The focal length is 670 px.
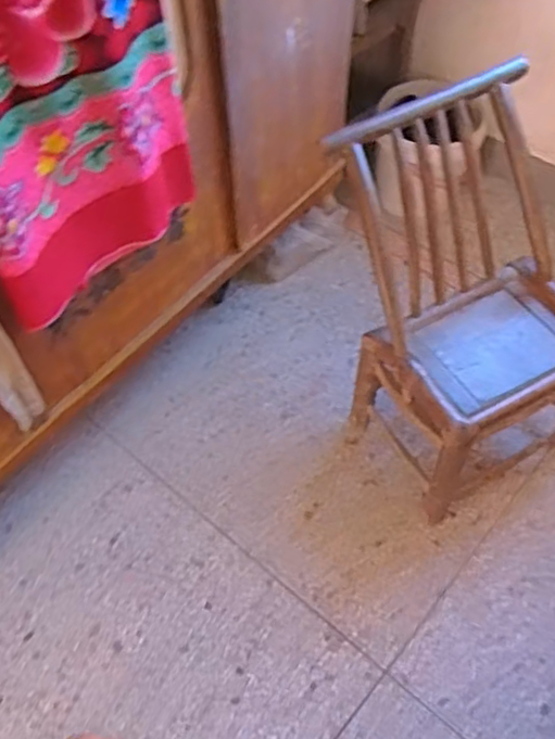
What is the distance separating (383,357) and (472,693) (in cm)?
63.3

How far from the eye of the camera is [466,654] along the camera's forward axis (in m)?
1.256

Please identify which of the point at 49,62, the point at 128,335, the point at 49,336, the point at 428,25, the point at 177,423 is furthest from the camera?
the point at 428,25

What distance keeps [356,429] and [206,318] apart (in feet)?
1.595

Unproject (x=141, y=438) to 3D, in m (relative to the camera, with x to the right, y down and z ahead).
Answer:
(-0.308, 0.158, 1.503)

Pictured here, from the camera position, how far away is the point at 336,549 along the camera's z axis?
1370mm

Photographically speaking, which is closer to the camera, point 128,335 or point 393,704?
point 393,704

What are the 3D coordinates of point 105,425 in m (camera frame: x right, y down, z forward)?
(-0.392, 0.130, 1.513)

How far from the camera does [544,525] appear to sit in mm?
1404

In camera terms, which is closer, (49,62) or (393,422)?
(49,62)

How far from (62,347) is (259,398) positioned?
0.508 metres

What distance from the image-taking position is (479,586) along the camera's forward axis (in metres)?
1.332

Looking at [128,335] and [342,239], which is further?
[342,239]

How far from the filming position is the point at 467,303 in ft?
4.487

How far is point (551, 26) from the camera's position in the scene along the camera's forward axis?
5.308 ft

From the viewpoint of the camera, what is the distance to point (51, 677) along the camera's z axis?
1.233 metres

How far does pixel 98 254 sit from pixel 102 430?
50.7 cm

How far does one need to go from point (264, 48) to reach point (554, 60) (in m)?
0.826

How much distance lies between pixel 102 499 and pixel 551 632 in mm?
928

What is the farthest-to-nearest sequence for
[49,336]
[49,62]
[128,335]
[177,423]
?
[177,423] > [128,335] > [49,336] > [49,62]

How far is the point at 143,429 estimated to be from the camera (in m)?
1.515

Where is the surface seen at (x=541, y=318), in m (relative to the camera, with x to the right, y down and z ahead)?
(0.507, -0.096, 1.340)

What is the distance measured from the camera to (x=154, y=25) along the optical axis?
0.998 meters
